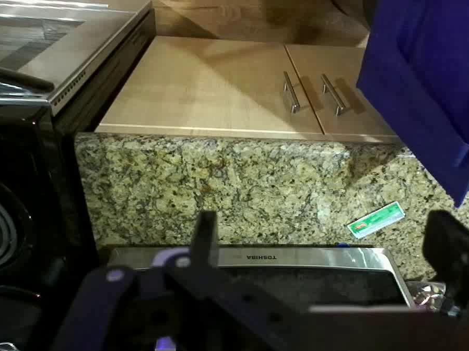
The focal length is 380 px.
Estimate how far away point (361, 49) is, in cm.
122.8
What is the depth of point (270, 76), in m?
0.948
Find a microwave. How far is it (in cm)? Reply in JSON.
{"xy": [302, 284], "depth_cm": 61.1}
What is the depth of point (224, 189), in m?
0.626
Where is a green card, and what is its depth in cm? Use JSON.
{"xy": [376, 219], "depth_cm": 67.9}
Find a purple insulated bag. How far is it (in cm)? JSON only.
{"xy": [437, 83], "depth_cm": 49.4}
